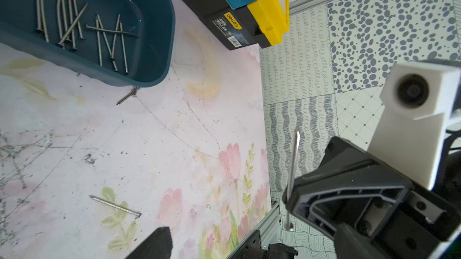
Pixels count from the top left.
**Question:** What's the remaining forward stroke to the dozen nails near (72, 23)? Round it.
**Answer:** 0.20 m

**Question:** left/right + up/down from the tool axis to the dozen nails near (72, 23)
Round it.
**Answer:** Left 0.22 m, up 0.09 m

